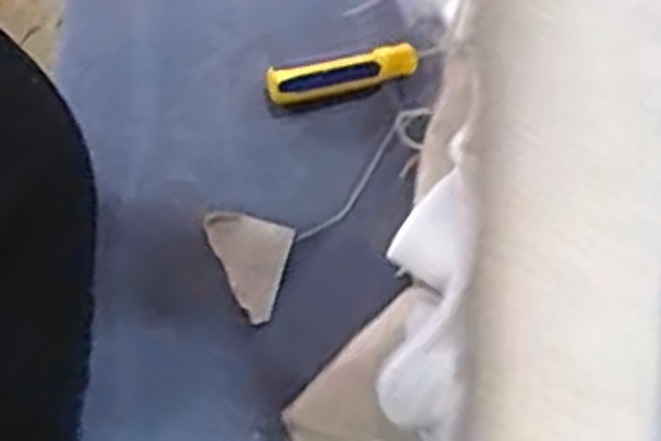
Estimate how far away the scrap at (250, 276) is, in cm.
76.0
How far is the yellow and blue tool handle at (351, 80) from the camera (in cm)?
81.8
